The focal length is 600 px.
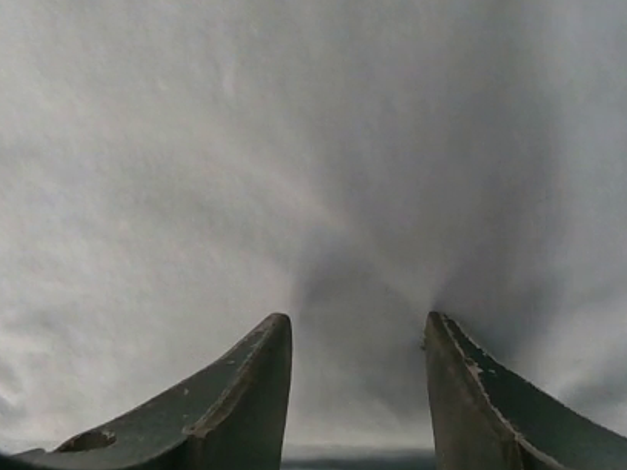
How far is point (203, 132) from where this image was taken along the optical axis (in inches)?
5.98

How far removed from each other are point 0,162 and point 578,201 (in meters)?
0.151

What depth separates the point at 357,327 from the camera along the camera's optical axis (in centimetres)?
15.3

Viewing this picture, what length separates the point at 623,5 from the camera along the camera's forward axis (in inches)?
4.59

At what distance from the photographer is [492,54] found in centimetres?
12.7

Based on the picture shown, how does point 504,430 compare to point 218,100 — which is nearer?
point 504,430

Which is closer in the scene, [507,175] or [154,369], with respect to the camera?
[507,175]

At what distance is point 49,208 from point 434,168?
0.348 feet

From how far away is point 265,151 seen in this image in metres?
0.148

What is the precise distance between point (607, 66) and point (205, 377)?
3.96 inches

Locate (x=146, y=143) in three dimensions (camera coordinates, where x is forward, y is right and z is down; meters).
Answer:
(0.158, -0.042, -0.023)

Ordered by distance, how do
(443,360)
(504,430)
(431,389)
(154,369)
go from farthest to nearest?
(154,369) → (431,389) → (443,360) → (504,430)

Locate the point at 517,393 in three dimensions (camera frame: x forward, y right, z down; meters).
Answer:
(0.091, 0.032, 0.025)

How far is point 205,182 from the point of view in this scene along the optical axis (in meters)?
0.155

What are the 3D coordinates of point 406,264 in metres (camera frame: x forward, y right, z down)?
(0.145, 0.023, 0.007)

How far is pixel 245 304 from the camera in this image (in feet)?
0.527

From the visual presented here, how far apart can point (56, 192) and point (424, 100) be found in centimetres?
10.3

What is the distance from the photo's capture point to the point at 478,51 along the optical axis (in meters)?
0.128

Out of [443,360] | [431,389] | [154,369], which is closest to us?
[443,360]

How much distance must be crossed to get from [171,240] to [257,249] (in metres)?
0.024

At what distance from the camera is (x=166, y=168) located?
158 mm

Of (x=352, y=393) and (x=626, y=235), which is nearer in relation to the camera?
(x=626, y=235)

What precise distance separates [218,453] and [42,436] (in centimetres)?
14.7
